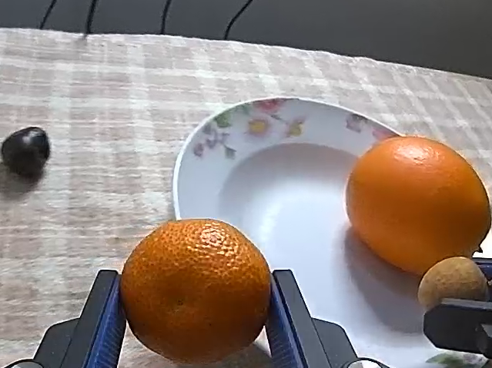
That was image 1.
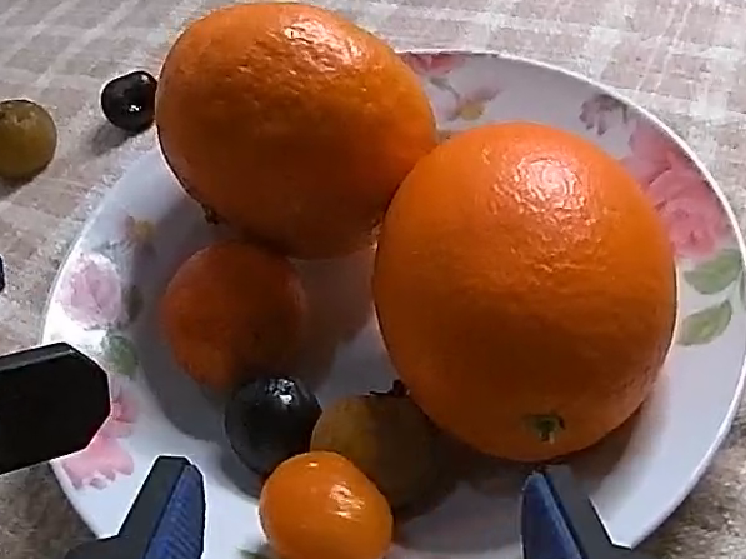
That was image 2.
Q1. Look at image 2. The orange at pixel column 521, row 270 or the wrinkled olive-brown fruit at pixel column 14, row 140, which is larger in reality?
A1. orange

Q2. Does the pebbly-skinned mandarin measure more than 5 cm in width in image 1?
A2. No.

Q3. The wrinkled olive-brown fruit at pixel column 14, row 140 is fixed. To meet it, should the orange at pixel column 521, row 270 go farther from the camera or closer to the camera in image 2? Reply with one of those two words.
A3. farther

